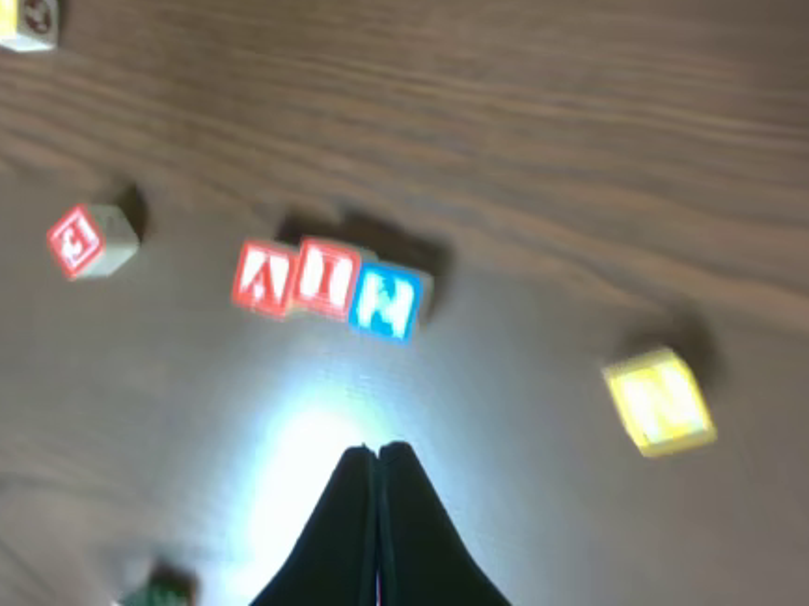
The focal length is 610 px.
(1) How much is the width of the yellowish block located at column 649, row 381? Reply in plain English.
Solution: Just about 3.2 cm.
